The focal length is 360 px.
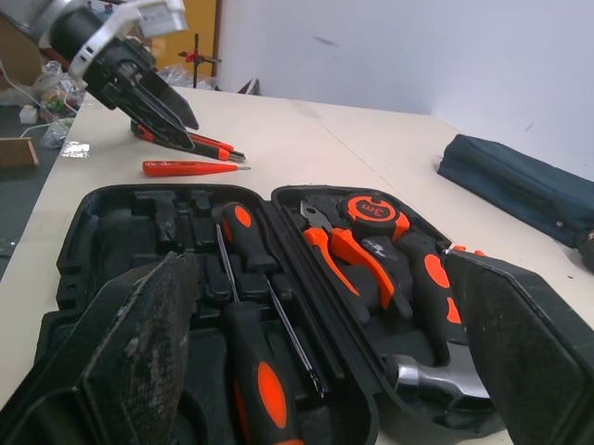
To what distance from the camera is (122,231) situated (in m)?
0.284

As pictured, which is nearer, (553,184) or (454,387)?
(454,387)

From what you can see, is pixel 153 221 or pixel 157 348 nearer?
pixel 157 348

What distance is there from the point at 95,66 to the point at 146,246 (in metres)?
0.187

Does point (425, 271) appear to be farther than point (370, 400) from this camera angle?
Yes

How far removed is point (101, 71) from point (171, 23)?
0.079m

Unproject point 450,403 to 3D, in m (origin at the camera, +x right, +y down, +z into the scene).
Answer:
(0.083, 0.097, 0.195)

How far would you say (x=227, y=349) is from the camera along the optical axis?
19.4 cm

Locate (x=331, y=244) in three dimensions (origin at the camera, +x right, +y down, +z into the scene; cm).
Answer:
(3.0, 1.7, 30.8)

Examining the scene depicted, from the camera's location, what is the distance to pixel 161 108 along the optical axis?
381 mm

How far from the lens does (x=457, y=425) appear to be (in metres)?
0.183

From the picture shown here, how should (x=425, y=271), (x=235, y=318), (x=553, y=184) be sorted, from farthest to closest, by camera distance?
(x=553, y=184) > (x=425, y=271) > (x=235, y=318)

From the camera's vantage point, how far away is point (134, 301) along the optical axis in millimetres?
65

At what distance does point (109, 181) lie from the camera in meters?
0.356

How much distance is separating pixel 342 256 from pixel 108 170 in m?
0.254

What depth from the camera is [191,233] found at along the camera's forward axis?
29.0cm

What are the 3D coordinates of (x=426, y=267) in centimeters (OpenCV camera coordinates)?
(9.9, 3.3, 27.7)

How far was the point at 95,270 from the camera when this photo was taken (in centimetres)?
23.2

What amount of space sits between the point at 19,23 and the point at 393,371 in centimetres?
41.0

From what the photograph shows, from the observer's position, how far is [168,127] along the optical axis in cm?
39.3

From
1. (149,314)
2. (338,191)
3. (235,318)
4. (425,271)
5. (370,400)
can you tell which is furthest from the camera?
(338,191)

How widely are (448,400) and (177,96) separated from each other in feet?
1.321

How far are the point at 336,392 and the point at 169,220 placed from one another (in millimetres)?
180
